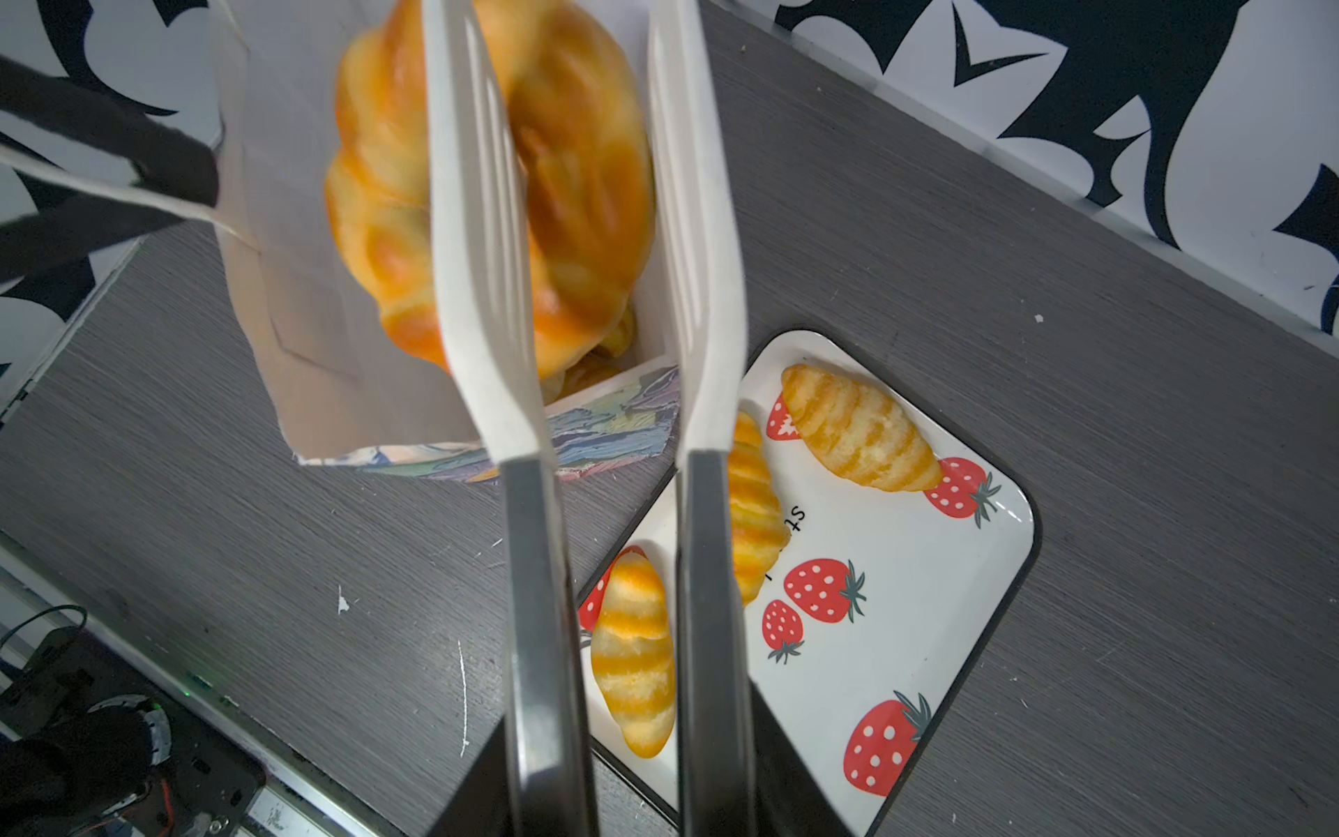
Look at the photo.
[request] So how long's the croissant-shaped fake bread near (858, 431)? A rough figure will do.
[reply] 11 cm
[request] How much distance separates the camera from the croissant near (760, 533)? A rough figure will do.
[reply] 33 cm
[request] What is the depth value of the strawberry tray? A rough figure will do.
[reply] 38 cm
